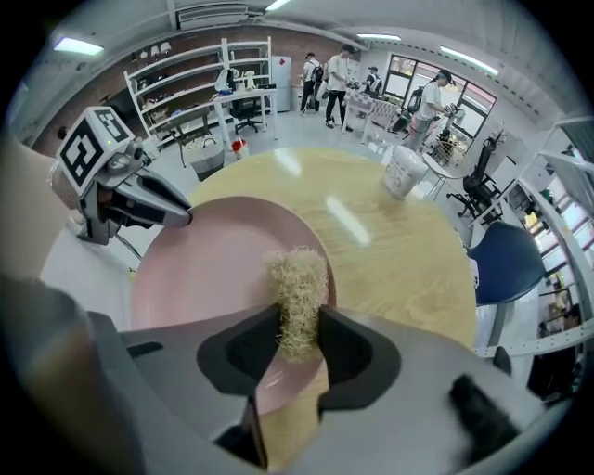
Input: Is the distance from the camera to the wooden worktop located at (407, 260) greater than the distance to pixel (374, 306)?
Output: yes
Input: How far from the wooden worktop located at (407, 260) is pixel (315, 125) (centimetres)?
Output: about 344.8 cm
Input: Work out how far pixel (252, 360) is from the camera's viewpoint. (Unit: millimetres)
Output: about 66 mm
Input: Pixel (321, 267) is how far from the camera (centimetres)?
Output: about 10.7 cm
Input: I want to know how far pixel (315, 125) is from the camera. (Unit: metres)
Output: about 2.569 m
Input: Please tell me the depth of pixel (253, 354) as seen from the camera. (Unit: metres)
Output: about 0.068 m
